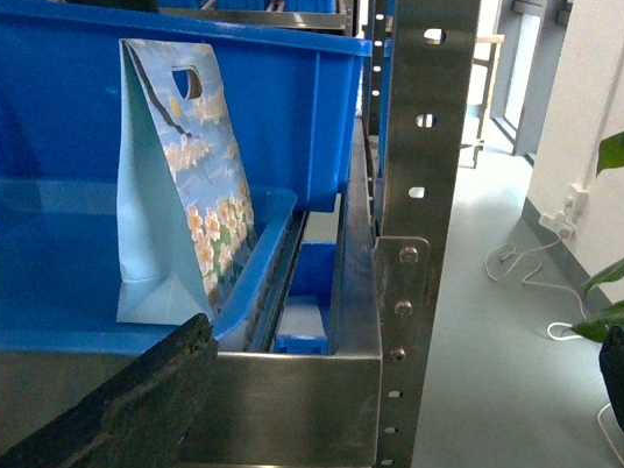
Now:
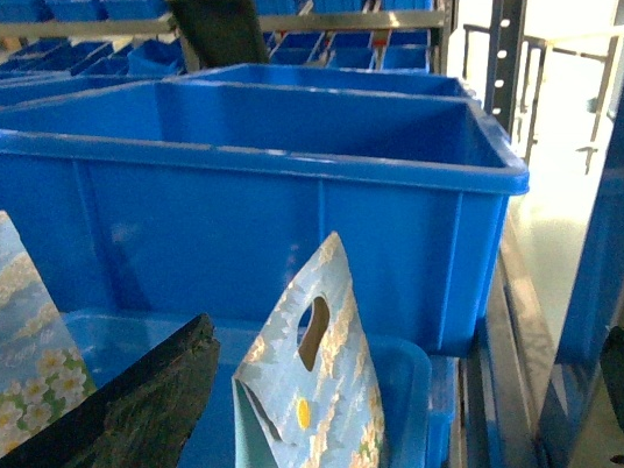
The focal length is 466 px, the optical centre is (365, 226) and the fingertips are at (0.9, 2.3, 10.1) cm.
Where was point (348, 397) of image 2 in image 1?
[219, 161]
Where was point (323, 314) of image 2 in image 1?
[196, 86]
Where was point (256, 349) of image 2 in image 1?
[139, 41]
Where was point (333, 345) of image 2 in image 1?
[204, 112]
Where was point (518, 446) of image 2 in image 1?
[360, 229]
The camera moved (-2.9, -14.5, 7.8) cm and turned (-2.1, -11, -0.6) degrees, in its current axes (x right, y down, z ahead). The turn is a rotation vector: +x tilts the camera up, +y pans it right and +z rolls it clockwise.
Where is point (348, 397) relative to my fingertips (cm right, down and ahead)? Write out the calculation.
Same point in image 1: (219, 161)
Lens distortion: small
Corrected for the turn = (219, 161) rotated by (2.1, 11, 0.6) degrees = (313, 145)
Shift in y = 145 - 397 = -252 px
Pixels from centre = 145 - 226 = -81 px
Depth = (focal length * move down - pixels from centre * move ahead) / shift = (466 * (-14.5) - (-81) * 7.8) / (-252) = (-6757 - (-631.8)) / (-252) = -6125.2 / (-252) = 24.3 cm
Right of the camera = (x - centre x) * depth / focal length = (348 - 365) * 24.3 / 466 = -0.9 cm
Down from the camera = (y - centre y) * depth / focal length = (397 - 226) * 24.3 / 466 = 8.9 cm
From the fingertips = (right, down, depth) - fingertips = (-0.9, 8.9, 24.3) - (0.9, 2.3, 10.1) = (-1.8, 6.6, 14.2) cm
Between the fingers? no
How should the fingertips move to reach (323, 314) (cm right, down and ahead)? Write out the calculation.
Same point in image 1: (196, 86)
Lens distortion: small
Corrected for the turn = (196, 86) rotated by (2.1, 11, 0.6) degrees = (292, 73)
Shift in y = 73 - 314 = -241 px
Pixels from centre = 73 - 226 = -153 px
Depth = (focal length * move down - pixels from centre * move ahead) / shift = (466 * (-14.5) - (-153) * 7.8) / (-241) = (-6757 - (-1193.4)) / (-241) = -5563.6 / (-241) = 23.1 cm
Right of the camera = (x - centre x) * depth / focal length = (323 - 365) * 23.1 / 466 = -2.1 cm
Down from the camera = (y - centre y) * depth / focal length = (314 - 226) * 23.1 / 466 = 4.4 cm
From the fingertips = (right, down, depth) - fingertips = (-2.1, 4.4, 23.1) - (0.9, 2.3, 10.1) = (-3.0, 2.1, 13.0) cm
Between the fingers? no
